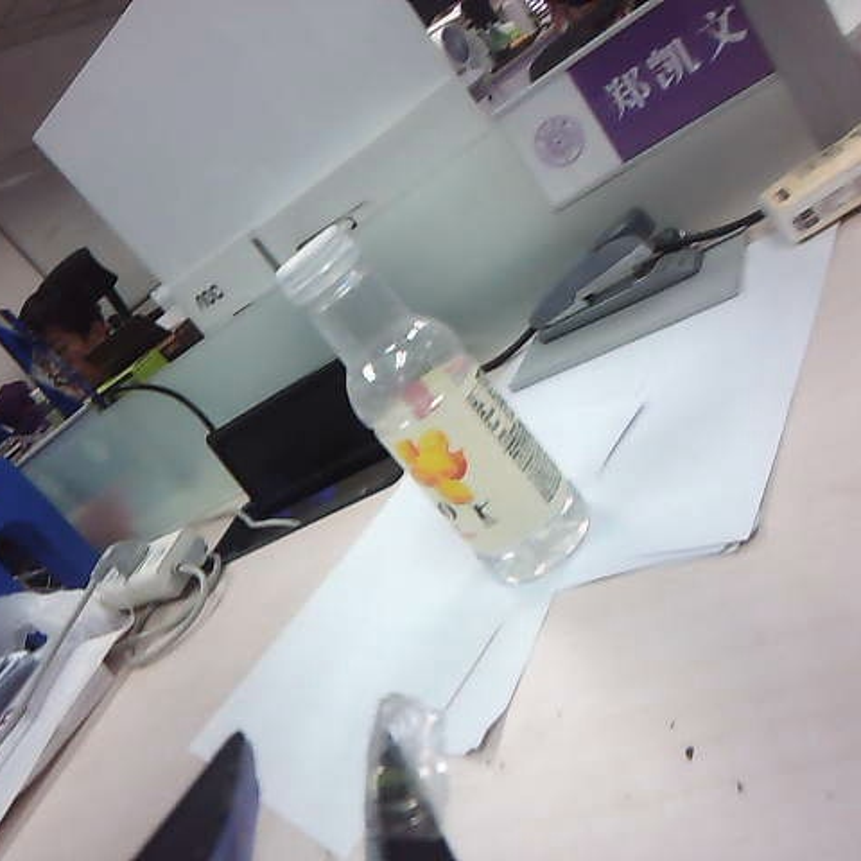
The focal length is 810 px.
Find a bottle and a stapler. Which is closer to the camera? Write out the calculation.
Bottle: pixel (422, 393), depth: about 38.8 cm
Stapler: pixel (625, 268), depth: about 60.9 cm
Comparison: 38.8 < 60.9
Closer to the camera: bottle
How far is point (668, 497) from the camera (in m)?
0.406
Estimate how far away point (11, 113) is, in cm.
475.9
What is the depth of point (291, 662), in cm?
53.3
